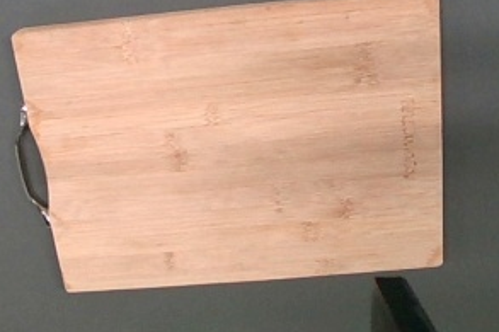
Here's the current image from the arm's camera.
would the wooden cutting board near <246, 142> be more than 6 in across Yes
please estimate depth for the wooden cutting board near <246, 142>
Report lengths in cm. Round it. 53 cm
